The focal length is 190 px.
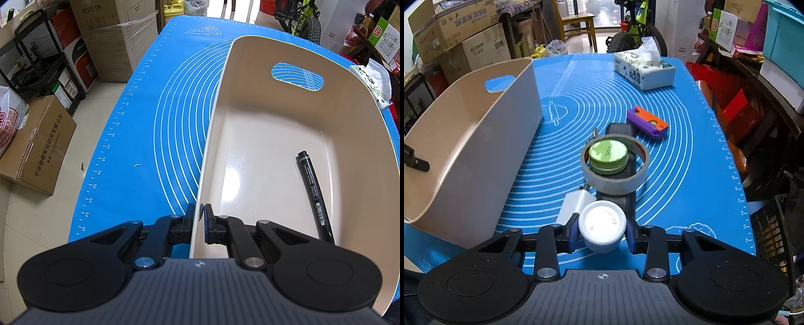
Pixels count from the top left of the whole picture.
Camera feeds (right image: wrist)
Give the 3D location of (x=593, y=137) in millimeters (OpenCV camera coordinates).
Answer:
(-15, -63, 293)

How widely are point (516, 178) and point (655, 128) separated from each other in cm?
21.9

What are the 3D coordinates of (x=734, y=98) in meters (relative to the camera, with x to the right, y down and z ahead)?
(0.598, -0.357, 0.643)

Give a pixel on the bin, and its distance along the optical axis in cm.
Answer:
(474, 140), 14.5 cm

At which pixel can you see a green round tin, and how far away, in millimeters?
[608, 157], 222 millimeters

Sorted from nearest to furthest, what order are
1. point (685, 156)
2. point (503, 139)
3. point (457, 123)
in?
1. point (503, 139)
2. point (685, 156)
3. point (457, 123)

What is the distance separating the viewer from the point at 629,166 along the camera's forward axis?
0.23 metres

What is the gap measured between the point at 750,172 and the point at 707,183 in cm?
62.4

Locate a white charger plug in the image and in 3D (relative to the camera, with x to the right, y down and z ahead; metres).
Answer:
[576,204], at (-0.027, 0.028, 0.189)

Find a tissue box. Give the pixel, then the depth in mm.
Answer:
(644, 69), 333 mm

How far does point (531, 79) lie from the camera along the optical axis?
0.791 feet

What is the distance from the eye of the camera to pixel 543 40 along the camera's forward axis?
146.6cm

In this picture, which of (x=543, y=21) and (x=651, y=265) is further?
(x=543, y=21)

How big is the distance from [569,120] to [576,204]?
0.19 meters

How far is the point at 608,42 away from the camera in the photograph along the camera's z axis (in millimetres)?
875

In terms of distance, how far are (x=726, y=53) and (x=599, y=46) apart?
173.0 cm

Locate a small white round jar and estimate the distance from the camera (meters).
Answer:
[602, 226], 0.124 meters

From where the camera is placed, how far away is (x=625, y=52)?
388 millimetres

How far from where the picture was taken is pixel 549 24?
1.50 metres

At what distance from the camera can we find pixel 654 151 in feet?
0.89

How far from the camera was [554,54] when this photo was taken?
4.783 ft

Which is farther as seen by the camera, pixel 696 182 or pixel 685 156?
pixel 685 156
